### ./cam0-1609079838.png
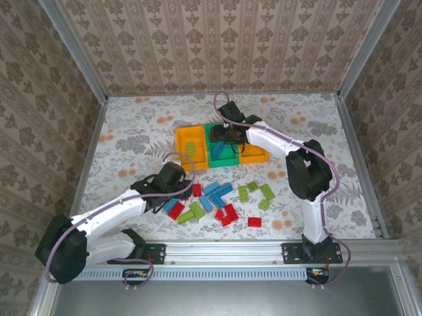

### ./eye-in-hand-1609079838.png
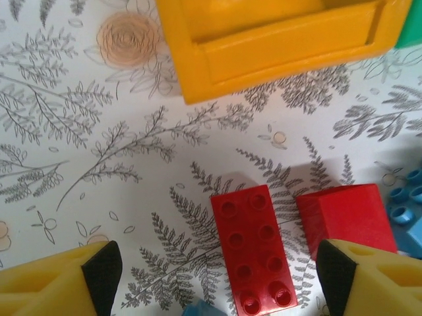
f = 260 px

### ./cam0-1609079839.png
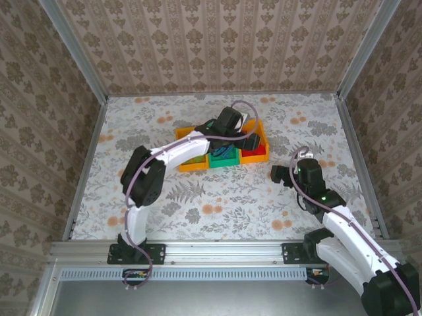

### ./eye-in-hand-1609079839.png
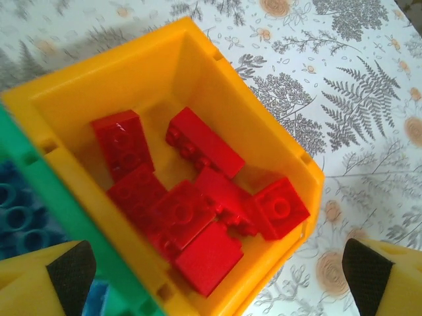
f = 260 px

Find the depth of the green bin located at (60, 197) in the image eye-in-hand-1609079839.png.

About 4.7 in from the camera.

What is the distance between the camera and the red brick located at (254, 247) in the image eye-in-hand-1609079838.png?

About 5.2 in from the camera.

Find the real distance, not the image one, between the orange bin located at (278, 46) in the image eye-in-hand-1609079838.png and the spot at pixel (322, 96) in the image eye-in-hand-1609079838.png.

It comes to 2.3 in.

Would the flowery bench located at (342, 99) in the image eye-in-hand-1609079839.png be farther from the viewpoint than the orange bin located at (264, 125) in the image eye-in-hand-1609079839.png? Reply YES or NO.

YES

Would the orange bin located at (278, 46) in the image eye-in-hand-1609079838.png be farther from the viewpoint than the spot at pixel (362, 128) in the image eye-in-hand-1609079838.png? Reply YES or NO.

NO

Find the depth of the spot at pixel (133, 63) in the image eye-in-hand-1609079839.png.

The camera is 6.2 in from the spot at pixel (133, 63) in the image eye-in-hand-1609079839.png.

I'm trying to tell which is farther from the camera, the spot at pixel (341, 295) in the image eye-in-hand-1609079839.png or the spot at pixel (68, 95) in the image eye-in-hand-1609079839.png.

The spot at pixel (341, 295) in the image eye-in-hand-1609079839.png is deeper.

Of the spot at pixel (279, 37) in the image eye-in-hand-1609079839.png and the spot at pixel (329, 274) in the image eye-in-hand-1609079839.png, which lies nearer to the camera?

The closer one is the spot at pixel (329, 274) in the image eye-in-hand-1609079839.png.

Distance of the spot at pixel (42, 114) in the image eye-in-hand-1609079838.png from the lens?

Somewhere near 6.2 in.

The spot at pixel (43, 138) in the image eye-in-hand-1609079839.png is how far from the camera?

That's 4.8 in.

